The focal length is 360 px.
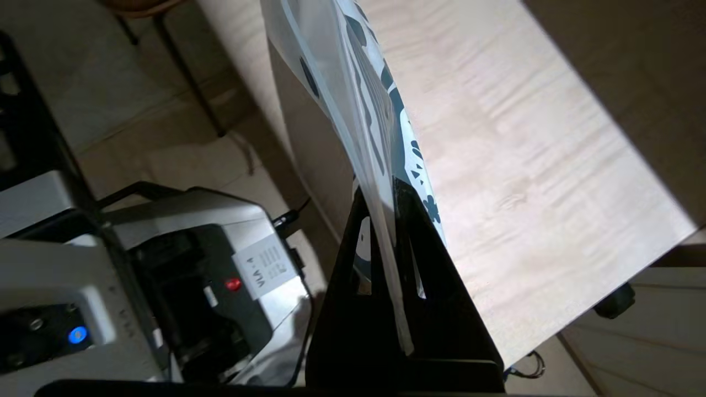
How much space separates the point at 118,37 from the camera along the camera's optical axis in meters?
1.071

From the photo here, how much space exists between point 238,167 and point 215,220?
0.995 feet

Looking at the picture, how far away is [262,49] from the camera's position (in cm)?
25.9

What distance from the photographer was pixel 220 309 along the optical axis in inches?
27.28

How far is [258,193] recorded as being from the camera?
0.981 metres

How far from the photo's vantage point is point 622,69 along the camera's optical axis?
10.45 inches

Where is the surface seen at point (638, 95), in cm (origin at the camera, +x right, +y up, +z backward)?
(21.2, 7.8, -26.2)

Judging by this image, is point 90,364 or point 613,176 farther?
point 90,364

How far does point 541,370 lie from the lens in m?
0.898

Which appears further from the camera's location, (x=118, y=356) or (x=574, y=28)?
(x=118, y=356)

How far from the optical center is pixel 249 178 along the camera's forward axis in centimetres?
98.7

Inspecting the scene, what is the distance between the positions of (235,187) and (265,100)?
30.16 inches

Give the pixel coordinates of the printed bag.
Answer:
(353, 94)

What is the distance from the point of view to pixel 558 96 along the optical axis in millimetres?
259

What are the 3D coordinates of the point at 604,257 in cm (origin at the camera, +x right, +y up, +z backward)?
(16.7, -3.9, -23.5)

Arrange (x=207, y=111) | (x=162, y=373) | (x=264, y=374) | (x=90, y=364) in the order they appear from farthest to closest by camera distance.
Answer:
1. (x=207, y=111)
2. (x=264, y=374)
3. (x=162, y=373)
4. (x=90, y=364)

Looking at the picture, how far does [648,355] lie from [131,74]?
142.5cm

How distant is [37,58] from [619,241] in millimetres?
1475
